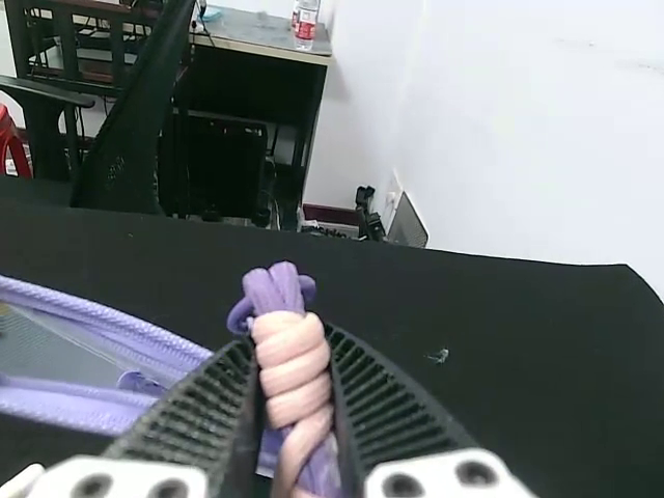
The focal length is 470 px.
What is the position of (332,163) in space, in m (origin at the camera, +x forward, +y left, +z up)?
(1.816, -0.025, 0.312)

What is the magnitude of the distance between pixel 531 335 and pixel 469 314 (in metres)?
0.06

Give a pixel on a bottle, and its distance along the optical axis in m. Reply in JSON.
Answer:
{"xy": [305, 18], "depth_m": 1.550}

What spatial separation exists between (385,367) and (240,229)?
0.39 metres

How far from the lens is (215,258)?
0.44 metres

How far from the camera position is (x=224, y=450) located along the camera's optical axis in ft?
0.27

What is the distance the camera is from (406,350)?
1.302 feet

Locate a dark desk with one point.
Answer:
(249, 115)

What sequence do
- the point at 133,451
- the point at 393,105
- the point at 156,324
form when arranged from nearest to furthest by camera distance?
1. the point at 133,451
2. the point at 156,324
3. the point at 393,105

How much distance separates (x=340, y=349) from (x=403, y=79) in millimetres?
1631

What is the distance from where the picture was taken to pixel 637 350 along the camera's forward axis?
0.44 metres

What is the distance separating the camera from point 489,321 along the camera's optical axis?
44.3cm

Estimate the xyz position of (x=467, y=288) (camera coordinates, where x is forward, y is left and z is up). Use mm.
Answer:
(474, -143, -45)

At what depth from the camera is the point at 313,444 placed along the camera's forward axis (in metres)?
0.11

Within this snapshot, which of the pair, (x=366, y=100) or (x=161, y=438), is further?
(x=366, y=100)

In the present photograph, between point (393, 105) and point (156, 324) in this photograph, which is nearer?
point (156, 324)

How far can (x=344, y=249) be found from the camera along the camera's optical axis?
1.602ft

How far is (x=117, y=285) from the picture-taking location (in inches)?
15.48

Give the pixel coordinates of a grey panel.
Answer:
(406,220)

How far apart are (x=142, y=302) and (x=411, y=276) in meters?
0.25

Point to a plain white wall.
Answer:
(518, 123)
